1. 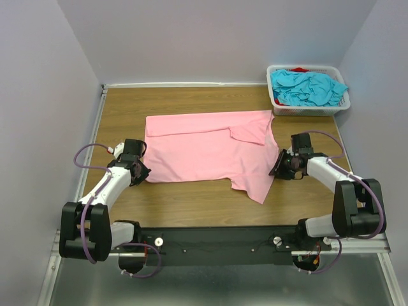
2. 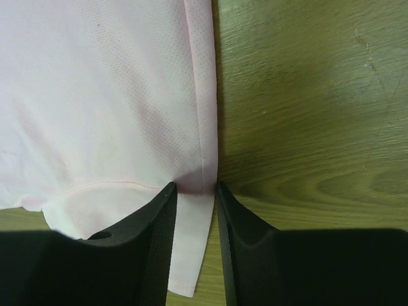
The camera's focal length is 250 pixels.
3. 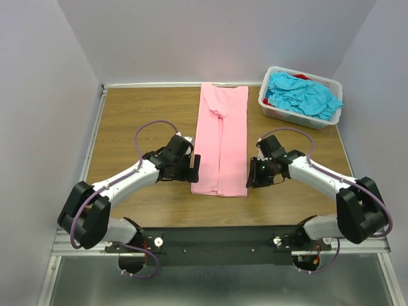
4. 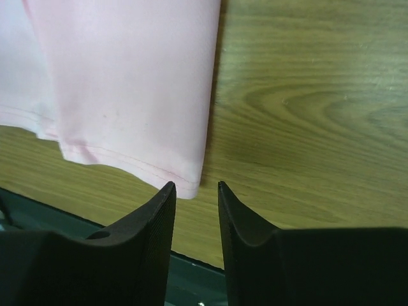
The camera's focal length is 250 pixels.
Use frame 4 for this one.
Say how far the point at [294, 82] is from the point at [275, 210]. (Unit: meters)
0.094 metres

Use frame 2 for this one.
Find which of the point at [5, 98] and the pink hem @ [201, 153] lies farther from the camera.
The point at [5, 98]

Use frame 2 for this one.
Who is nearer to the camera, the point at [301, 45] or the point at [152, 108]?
The point at [301, 45]

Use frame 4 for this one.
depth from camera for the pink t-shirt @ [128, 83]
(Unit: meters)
0.159 metres

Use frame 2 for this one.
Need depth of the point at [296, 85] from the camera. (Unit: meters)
0.107 metres

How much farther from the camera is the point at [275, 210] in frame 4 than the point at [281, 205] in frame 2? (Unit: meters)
0.036 metres

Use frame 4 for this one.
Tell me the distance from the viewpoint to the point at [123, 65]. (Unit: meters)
0.152 metres

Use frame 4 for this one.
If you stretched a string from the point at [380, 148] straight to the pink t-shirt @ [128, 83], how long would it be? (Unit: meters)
0.149 metres

